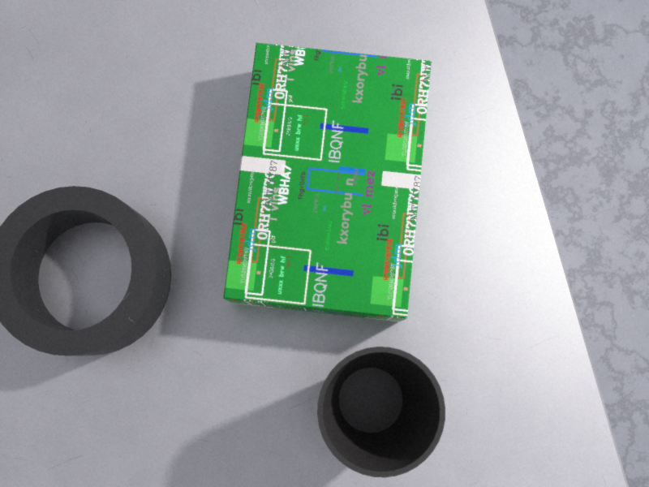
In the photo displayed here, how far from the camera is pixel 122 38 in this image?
0.551 metres

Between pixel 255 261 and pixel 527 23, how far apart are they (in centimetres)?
111.9

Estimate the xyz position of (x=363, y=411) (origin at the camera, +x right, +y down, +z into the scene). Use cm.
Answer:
(2.6, 11.2, 51.0)

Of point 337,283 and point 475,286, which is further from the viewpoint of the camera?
point 475,286

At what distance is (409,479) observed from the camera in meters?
0.508

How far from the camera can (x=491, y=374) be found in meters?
0.518

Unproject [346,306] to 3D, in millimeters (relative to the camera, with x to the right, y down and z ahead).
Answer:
(14, 39, 475)

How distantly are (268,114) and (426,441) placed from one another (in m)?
0.223

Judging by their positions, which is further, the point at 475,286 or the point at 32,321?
the point at 475,286

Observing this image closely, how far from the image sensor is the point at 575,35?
4.670 ft

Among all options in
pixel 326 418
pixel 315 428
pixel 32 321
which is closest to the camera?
pixel 326 418

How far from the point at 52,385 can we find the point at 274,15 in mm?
301

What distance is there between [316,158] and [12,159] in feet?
0.723

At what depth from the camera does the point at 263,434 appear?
0.512 m

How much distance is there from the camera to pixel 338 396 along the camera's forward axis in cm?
50.9

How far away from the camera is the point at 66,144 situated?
540 millimetres

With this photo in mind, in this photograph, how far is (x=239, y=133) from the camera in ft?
1.776
